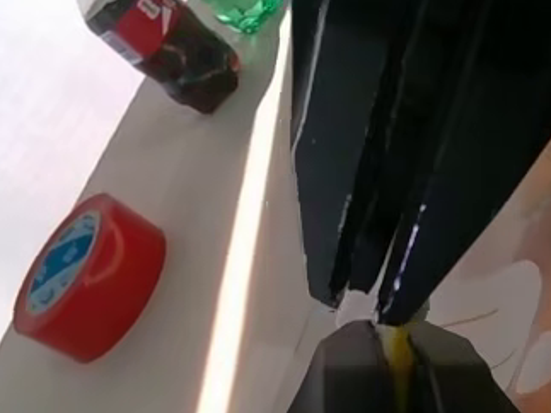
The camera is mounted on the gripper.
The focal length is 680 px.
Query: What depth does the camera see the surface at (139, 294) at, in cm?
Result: Approx. 46.1cm.
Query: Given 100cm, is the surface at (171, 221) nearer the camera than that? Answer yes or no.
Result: Yes.
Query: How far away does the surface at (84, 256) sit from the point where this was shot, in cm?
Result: Approx. 45.8cm.
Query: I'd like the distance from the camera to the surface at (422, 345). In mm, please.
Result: Approx. 76mm.
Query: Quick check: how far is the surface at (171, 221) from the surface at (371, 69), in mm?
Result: Approx. 454mm.
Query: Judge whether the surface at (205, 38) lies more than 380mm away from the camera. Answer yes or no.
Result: Yes.
